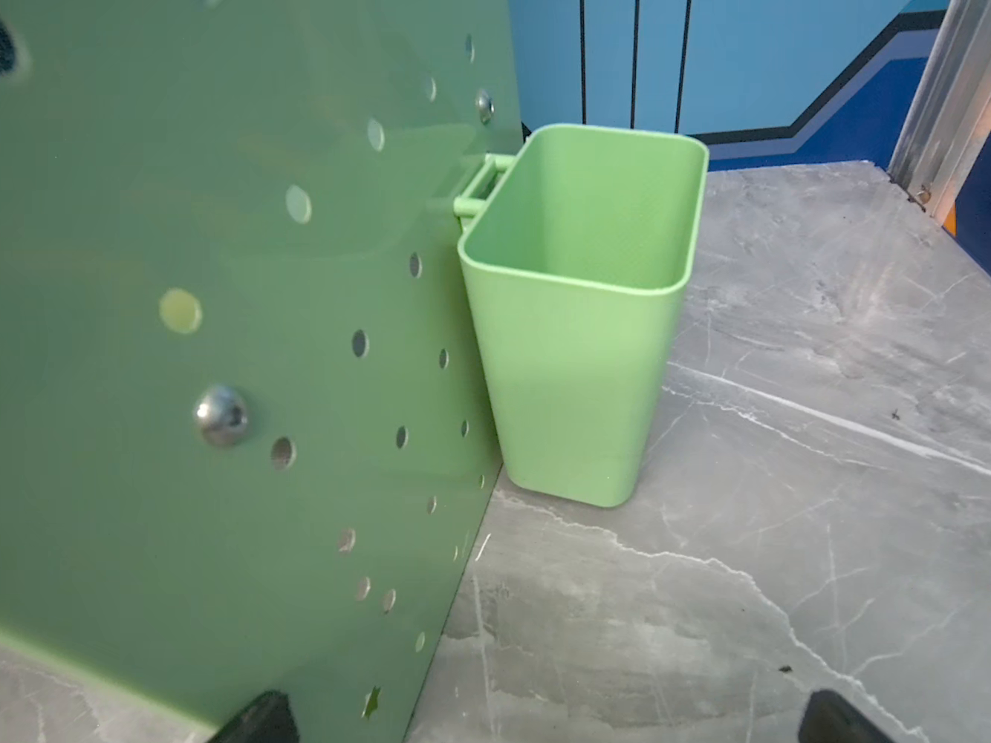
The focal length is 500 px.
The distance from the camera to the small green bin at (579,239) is 20.2 cm.
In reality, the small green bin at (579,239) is 5.4 cm wide.
